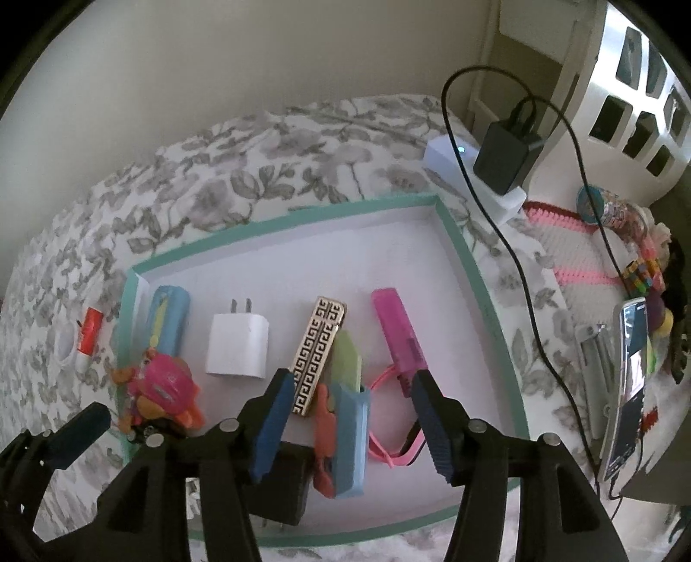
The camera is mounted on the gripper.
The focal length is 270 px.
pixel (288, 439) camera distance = 0.158 m.
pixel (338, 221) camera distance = 0.210 m.
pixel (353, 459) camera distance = 0.119 m.
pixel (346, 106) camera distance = 0.315 m.
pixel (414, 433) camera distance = 0.148 m.
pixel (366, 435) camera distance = 0.127 m.
